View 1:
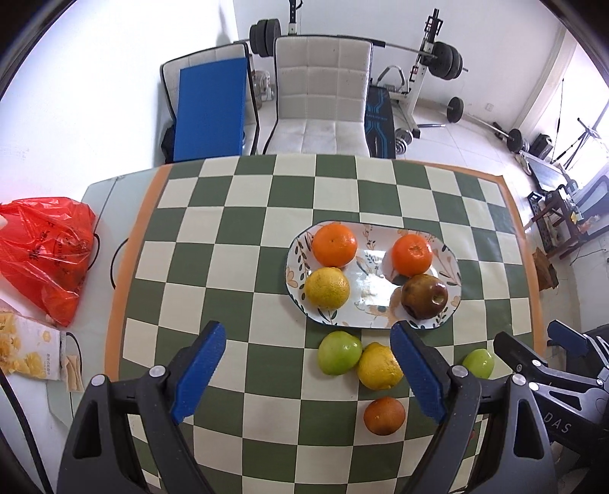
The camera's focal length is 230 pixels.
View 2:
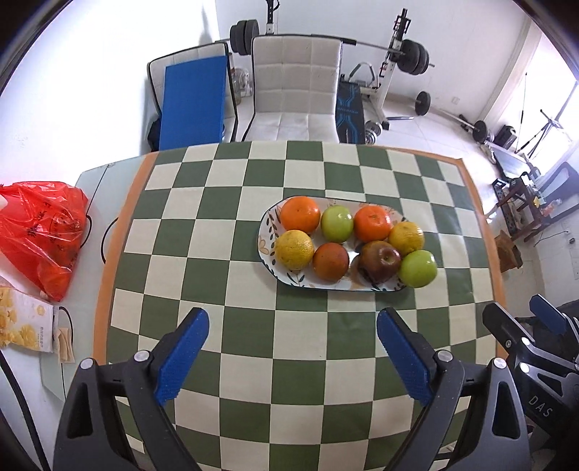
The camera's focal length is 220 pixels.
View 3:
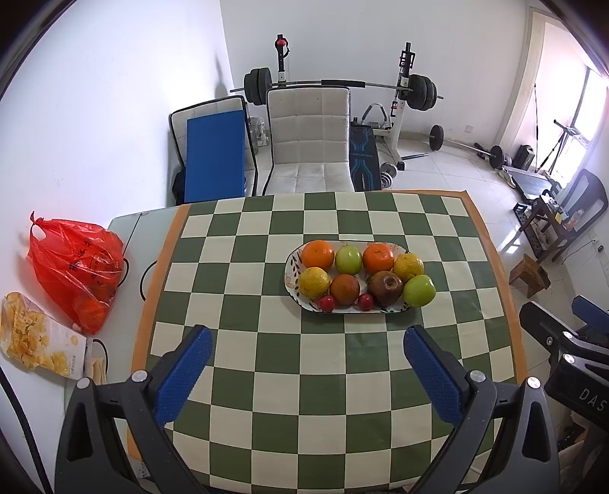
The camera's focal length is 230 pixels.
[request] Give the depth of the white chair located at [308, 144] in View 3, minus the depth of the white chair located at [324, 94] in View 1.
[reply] 25.6 cm
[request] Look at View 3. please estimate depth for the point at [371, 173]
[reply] 152.7 cm
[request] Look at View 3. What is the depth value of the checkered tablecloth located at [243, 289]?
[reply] 45.6 cm
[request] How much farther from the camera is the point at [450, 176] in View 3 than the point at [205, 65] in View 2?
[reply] 111.8 cm
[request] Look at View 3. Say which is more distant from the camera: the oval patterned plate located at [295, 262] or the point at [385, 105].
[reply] The point at [385, 105]
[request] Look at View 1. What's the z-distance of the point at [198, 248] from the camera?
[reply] 36.2 cm
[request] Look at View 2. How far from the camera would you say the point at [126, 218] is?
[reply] 38.1 cm
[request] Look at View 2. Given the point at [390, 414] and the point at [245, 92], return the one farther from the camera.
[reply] The point at [245, 92]
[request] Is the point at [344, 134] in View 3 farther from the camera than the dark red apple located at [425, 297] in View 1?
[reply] Yes
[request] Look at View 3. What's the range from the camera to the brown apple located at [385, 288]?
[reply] 38.0 cm
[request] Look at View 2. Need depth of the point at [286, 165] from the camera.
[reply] 43.2 cm
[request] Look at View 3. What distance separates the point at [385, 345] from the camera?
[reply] 38.5 cm
